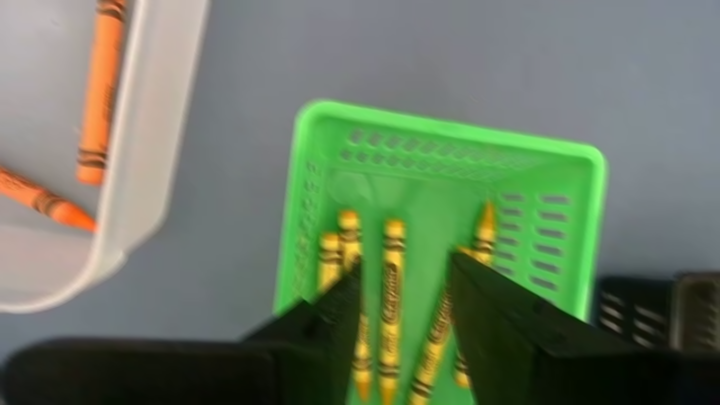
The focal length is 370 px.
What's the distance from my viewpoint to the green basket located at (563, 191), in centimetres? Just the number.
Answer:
14.7
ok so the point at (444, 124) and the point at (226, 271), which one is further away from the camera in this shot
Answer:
point at (226, 271)
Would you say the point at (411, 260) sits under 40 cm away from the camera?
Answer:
Yes.
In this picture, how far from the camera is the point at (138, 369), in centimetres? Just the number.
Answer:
3.6
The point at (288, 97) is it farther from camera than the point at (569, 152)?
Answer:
Yes.
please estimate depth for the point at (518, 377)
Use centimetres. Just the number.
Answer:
6.5
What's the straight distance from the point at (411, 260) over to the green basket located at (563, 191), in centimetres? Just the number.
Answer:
7.6
